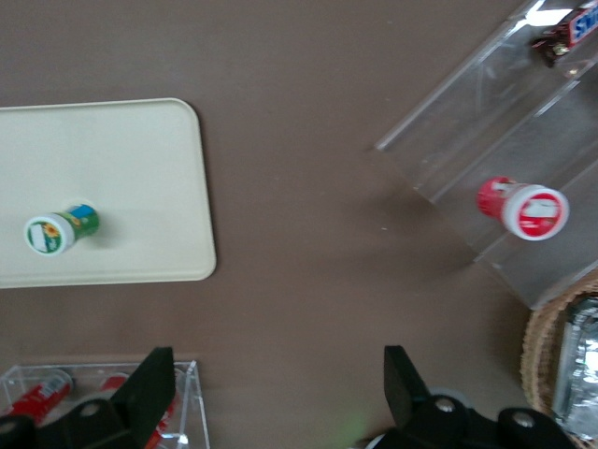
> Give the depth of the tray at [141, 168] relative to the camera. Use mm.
516 millimeters
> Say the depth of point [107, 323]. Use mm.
590 millimeters
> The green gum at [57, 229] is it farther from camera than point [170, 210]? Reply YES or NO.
NO
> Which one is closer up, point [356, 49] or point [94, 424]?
point [94, 424]
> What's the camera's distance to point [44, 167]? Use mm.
517 millimeters
